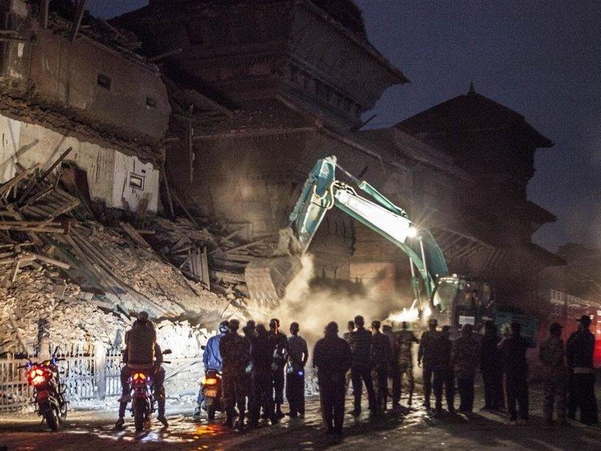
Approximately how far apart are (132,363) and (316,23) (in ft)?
77.7

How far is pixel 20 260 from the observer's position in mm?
18357

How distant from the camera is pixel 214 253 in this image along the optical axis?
1072 inches

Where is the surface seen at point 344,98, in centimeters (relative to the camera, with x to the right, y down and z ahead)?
(211, -607, 3826)

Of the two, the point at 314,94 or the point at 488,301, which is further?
the point at 314,94

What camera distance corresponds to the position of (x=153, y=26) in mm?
34995

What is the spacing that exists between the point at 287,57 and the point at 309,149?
5.43 metres

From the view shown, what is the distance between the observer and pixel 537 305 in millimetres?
50601

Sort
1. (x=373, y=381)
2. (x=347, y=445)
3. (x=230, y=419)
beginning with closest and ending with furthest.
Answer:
(x=347, y=445) < (x=230, y=419) < (x=373, y=381)

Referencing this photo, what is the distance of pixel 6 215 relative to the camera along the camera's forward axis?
20.3 metres

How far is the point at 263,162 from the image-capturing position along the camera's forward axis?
99.6 ft

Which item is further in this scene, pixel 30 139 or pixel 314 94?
pixel 314 94

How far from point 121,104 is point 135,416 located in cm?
1598

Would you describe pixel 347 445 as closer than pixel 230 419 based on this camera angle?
Yes

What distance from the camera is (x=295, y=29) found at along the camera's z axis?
32.9 metres

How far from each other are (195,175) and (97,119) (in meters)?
6.76

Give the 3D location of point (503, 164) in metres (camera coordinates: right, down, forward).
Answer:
(13.04, -3.90, 50.75)

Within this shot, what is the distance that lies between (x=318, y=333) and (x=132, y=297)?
7.92 meters

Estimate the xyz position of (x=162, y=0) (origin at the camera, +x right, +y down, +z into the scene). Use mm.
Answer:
(-6085, -9909, 35422)

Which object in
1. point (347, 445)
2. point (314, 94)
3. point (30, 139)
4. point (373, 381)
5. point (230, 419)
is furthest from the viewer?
point (314, 94)

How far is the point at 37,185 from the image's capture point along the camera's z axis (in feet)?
73.6

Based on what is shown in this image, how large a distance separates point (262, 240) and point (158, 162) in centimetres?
461

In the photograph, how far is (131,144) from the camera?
27.3m
